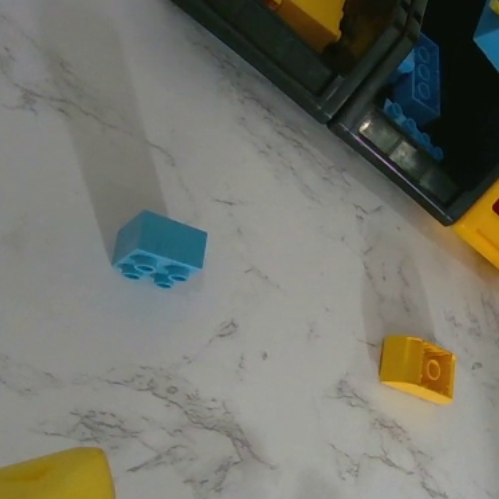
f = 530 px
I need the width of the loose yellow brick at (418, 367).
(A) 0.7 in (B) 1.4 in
B
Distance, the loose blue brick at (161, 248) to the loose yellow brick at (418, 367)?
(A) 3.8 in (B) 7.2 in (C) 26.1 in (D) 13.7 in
B
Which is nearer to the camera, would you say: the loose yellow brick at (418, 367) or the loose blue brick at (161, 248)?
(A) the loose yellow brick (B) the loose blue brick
B
